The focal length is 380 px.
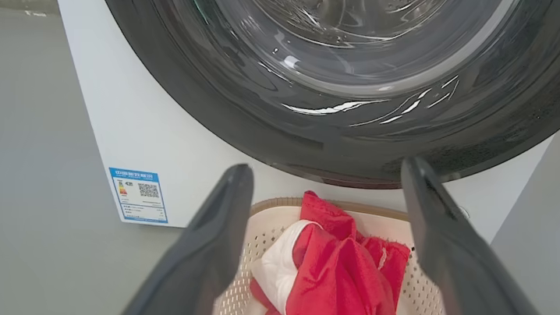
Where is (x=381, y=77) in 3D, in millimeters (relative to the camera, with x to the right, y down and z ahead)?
(111, -86, 399)

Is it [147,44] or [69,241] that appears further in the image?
[69,241]

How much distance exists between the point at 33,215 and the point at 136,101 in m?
0.317

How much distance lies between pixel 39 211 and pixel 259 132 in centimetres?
42.7

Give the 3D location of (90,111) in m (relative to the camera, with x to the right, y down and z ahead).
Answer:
(-0.218, -0.055, 0.477)

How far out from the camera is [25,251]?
1.967ft

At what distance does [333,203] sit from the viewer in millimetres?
509

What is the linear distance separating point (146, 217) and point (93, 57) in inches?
10.19

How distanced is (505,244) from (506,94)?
0.365 meters

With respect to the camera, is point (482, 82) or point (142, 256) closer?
point (482, 82)

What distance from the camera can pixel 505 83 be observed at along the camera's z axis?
341 millimetres

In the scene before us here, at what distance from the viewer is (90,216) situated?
0.650 metres

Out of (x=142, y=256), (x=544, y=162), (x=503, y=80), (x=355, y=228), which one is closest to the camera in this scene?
(x=503, y=80)

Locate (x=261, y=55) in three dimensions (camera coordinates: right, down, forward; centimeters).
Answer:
(-1.9, -10.6, 39.9)

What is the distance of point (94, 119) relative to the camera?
48.4 cm

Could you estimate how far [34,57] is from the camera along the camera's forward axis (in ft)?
3.209

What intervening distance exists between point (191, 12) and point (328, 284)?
29.5 centimetres

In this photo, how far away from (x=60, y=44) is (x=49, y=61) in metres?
0.091

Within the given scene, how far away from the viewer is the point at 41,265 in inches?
23.02

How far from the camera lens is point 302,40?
402 millimetres

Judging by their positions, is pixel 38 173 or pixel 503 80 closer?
pixel 503 80

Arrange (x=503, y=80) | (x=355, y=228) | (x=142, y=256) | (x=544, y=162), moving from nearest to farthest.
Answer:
(x=503, y=80) < (x=355, y=228) < (x=142, y=256) < (x=544, y=162)

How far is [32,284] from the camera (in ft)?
1.843
